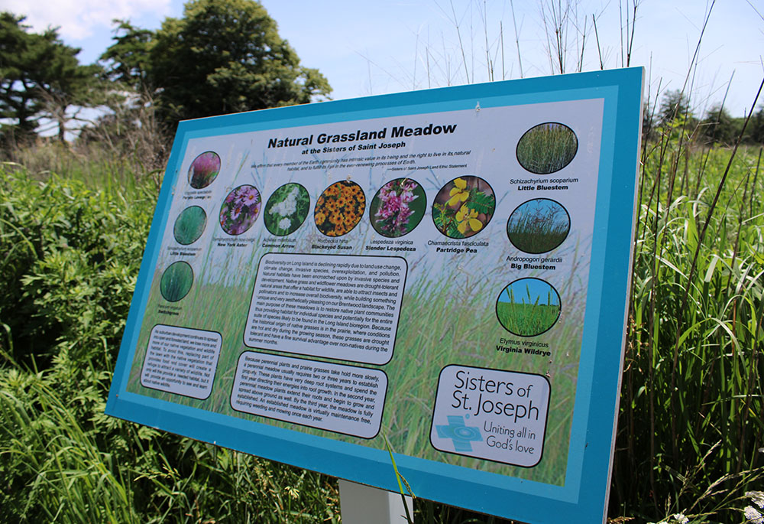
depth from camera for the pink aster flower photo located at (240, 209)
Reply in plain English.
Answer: In camera coordinates, the pink aster flower photo located at (240, 209) has a depth of 44.5 inches.
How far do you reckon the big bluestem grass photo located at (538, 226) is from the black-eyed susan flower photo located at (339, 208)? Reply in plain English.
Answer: The black-eyed susan flower photo located at (339, 208) lies at a distance from the big bluestem grass photo located at (538, 226) of about 12.7 inches.
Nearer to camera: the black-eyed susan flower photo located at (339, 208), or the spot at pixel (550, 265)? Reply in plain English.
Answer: Of the black-eyed susan flower photo located at (339, 208) and the spot at pixel (550, 265), the one in front from the camera's view is the spot at pixel (550, 265).
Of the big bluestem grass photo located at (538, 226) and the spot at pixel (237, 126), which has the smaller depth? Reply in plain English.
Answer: Depth-wise, of the big bluestem grass photo located at (538, 226) and the spot at pixel (237, 126), the nearer is the big bluestem grass photo located at (538, 226).
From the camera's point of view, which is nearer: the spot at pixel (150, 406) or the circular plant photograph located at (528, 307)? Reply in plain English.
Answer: For the spot at pixel (150, 406) versus the circular plant photograph located at (528, 307), closer to the camera is the circular plant photograph located at (528, 307).
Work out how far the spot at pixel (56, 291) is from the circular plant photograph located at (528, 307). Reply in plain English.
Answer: From the spot at pixel (56, 291) to the circular plant photograph located at (528, 307) it is 45.0 inches.
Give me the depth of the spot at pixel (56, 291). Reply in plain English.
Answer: The distance between the lens and the spot at pixel (56, 291) is 58.8 inches.
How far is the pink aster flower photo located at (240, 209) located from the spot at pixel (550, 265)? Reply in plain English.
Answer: The straight-line distance between the pink aster flower photo located at (240, 209) and the spot at pixel (550, 265) is 21.9 inches.
